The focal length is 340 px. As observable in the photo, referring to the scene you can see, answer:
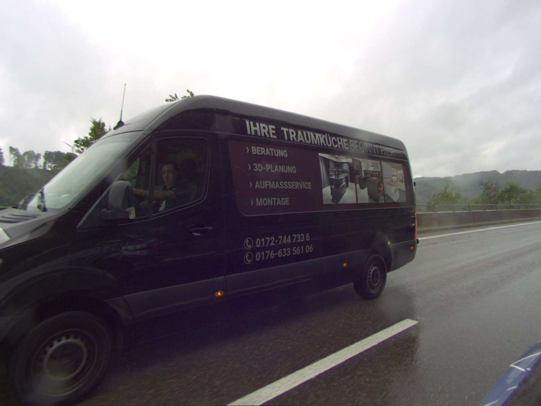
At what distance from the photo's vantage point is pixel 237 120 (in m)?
3.50

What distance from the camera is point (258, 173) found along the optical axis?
364 centimetres

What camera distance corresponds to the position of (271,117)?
3.81 meters

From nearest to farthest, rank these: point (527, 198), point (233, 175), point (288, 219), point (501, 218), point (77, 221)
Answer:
point (77, 221) < point (233, 175) < point (288, 219) < point (501, 218) < point (527, 198)

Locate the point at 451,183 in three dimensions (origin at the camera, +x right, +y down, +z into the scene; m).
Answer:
(23.31, -2.49, 44.70)

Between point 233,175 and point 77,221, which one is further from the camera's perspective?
point 233,175

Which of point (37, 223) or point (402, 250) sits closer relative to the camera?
point (37, 223)

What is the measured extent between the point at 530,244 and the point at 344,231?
10.8m

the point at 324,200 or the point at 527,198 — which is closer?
the point at 324,200

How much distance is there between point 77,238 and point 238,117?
200cm

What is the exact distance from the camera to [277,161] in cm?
385

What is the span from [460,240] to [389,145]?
905cm

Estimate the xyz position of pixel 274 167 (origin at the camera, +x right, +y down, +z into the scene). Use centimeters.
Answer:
(4, -39, 383)

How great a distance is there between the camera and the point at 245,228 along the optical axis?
346 cm

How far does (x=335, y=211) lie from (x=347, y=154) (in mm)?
842

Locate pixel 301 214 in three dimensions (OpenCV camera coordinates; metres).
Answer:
(0.37, 0.13, 4.04)

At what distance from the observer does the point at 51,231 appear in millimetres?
2468

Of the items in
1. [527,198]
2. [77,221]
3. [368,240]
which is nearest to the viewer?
[77,221]

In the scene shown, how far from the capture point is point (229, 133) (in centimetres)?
342

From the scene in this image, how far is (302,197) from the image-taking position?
4.12m

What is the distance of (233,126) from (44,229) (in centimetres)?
185

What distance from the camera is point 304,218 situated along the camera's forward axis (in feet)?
13.1

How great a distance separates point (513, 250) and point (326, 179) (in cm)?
906
